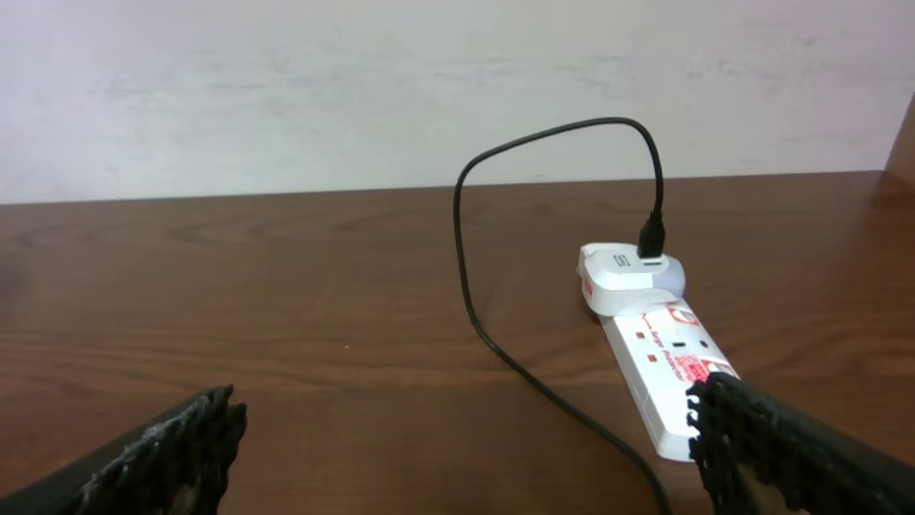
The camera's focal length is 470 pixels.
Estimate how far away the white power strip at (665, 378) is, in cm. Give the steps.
Actual size ~ 6.1 cm
Opposite edges: (633, 393), (722, 354)
Size in the image = sqrt((722 - 633)**2 + (393 - 354)**2) = 97 px
Depth = focal length * actual size / size in the image = 470 * 6.1 / 97 = 29.6 cm
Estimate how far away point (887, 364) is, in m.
0.314
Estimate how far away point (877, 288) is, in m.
0.385
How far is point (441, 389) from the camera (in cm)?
31.5
